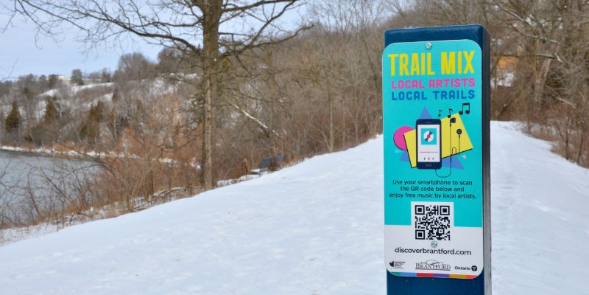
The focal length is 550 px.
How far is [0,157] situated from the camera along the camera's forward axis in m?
25.6

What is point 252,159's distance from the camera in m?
21.0

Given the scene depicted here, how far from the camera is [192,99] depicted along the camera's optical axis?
18844mm

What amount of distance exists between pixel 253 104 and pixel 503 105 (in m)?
24.2

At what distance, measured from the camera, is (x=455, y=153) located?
118 inches

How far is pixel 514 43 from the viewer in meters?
41.0

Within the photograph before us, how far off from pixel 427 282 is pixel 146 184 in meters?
13.5

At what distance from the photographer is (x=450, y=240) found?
3.04 meters

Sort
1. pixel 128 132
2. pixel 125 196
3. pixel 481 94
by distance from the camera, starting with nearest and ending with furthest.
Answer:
1. pixel 481 94
2. pixel 125 196
3. pixel 128 132

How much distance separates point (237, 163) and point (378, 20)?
2891 cm

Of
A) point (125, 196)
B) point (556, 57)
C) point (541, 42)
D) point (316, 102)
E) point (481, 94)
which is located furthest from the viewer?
point (541, 42)

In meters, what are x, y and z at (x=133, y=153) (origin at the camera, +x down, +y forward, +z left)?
(0.16, 16.05, 4.70)

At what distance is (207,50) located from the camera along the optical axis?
1509 cm

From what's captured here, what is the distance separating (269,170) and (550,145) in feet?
38.0

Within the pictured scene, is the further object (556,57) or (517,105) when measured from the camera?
(517,105)

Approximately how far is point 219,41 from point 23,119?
12.1 meters

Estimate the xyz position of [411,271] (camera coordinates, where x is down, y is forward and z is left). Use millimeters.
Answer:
(701, 3117, -663)

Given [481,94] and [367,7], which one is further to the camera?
[367,7]

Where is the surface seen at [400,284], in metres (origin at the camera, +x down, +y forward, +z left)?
(0.79, 3.16, -0.61)

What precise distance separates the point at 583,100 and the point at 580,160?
2411 millimetres

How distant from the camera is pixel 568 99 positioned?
2402cm

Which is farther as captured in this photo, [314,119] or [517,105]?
[517,105]

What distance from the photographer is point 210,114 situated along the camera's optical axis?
15.4 metres
